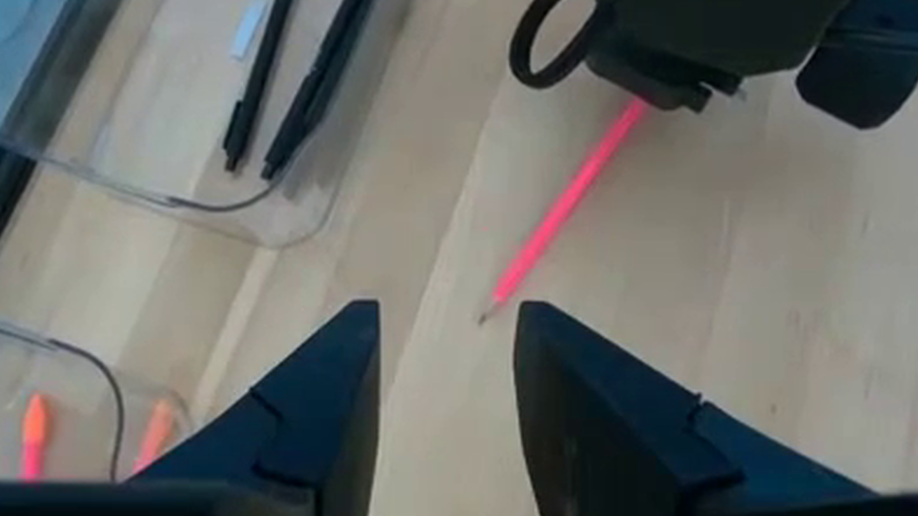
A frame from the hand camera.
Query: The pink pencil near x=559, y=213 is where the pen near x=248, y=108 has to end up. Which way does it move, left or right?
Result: right
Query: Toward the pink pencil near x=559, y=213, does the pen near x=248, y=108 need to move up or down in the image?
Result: down
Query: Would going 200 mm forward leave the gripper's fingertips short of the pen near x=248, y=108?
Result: yes
